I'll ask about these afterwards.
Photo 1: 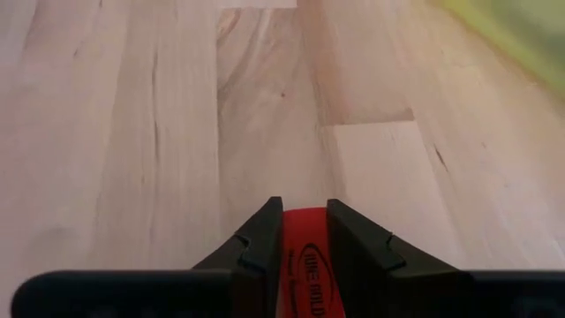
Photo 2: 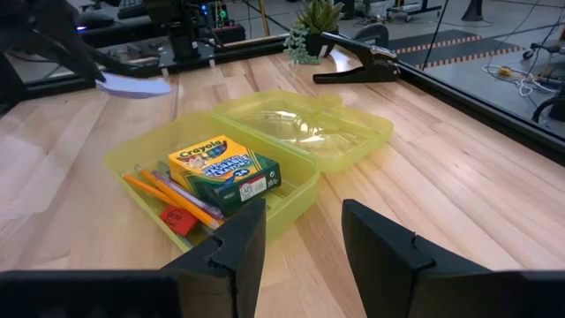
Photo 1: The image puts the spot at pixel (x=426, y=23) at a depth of 0.152m.
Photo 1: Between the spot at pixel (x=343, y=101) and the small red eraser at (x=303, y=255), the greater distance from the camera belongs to the spot at pixel (x=343, y=101).
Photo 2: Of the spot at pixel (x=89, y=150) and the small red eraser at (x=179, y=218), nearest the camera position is the small red eraser at (x=179, y=218).
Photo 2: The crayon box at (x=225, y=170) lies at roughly 0.278m from the camera.
